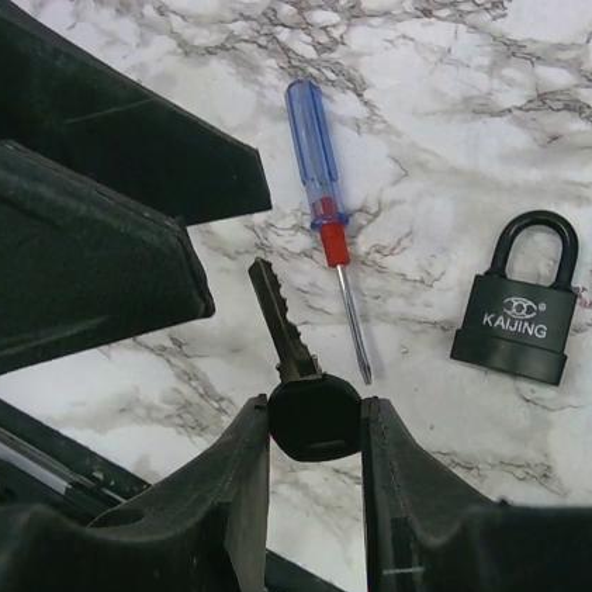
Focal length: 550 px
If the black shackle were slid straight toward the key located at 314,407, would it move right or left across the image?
Left.
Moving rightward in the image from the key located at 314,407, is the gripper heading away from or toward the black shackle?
Toward.
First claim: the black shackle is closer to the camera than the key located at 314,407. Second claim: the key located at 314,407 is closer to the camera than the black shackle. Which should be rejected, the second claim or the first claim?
The first claim.
